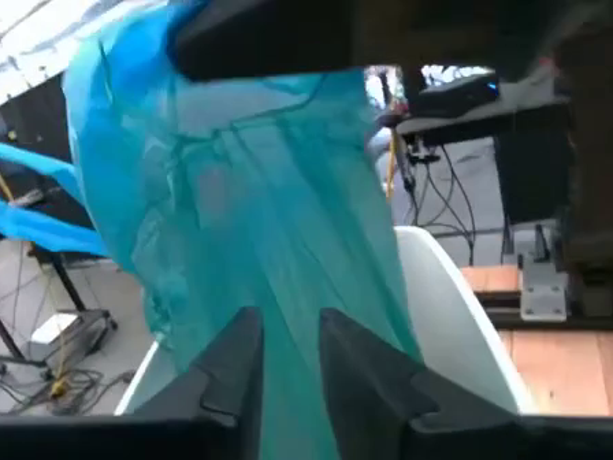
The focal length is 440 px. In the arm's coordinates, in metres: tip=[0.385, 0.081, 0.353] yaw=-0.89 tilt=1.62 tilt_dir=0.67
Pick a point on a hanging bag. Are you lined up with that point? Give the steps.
Hanging bag: pixel (255, 234)
Spot straight below the gripper: (299, 328)
Offset right in the image: about -0.005 m
Offset up in the image: about 0.031 m
Image right, in the arm's axes = (cos(yaw), sin(yaw)) = (cos(-0.89), sin(-0.89)) = (0.629, -0.777)
Image up, in the arm's axes = (-sin(yaw), cos(yaw)) = (0.777, 0.629)
Move = offset right * image right + offset up * image up = -0.005 * (0.629, -0.777) + 0.031 * (0.777, 0.629) = (0.021, 0.023) m
New position = tip + move = (0.385, 0.081) + (0.021, 0.023) = (0.406, 0.104) m
Length of the move = sqrt(0.021^2 + 0.023^2) = 0.031 m
Lined up (within 0.02 m)? 0.031 >= 0.02, so no
